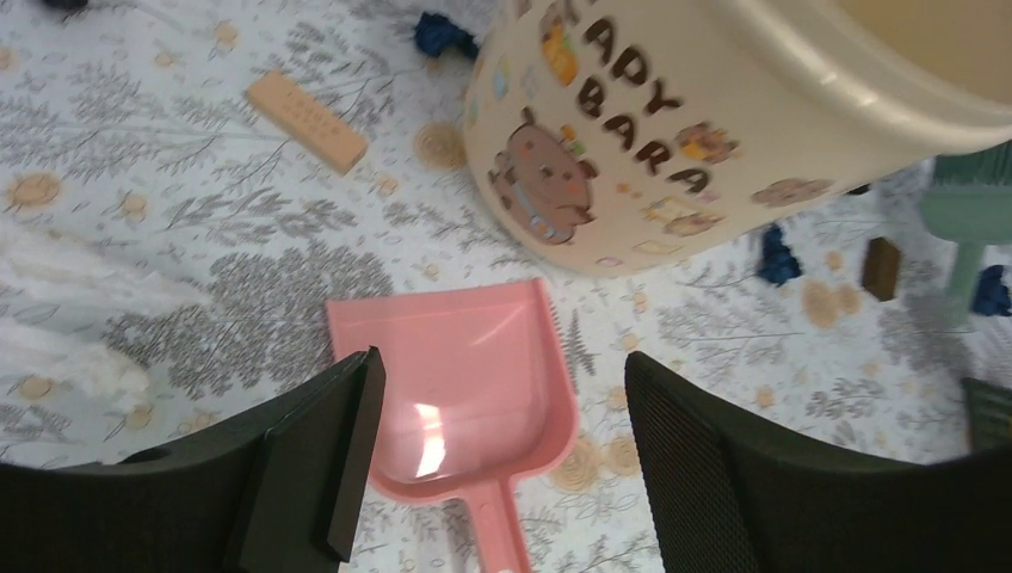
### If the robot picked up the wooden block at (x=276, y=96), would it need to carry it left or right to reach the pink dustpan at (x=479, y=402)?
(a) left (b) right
b

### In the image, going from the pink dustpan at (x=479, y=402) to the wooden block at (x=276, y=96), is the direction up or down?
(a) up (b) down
a

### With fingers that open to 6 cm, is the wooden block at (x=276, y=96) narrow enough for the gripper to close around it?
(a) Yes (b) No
a

